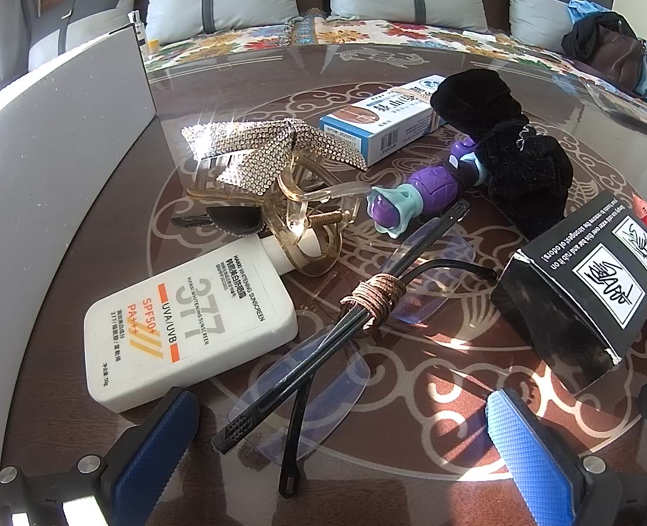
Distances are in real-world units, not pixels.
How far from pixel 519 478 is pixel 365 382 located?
0.063 meters

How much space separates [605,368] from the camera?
8.3 centimetres

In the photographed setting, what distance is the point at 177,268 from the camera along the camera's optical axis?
0.437ft

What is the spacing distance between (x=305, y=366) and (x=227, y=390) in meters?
0.041

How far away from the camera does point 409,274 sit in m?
0.119

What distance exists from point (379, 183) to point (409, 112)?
0.197 ft

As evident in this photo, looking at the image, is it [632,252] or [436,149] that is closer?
[632,252]

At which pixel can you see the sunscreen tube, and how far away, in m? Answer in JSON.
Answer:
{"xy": [193, 329], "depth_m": 0.114}

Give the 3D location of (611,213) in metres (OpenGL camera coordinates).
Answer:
(0.141, 0.028, -0.124)

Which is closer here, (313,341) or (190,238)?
(313,341)

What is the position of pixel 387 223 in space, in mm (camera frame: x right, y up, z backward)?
(29, 18, -154)

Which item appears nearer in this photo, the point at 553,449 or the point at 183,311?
the point at 553,449

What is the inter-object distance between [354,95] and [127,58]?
0.205 metres

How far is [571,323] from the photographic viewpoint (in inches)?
3.73

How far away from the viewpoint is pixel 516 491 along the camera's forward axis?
0.084 meters

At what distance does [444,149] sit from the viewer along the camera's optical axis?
216 millimetres

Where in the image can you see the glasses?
(326, 352)

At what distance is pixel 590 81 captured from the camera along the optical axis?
69.5 centimetres

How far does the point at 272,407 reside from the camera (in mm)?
88
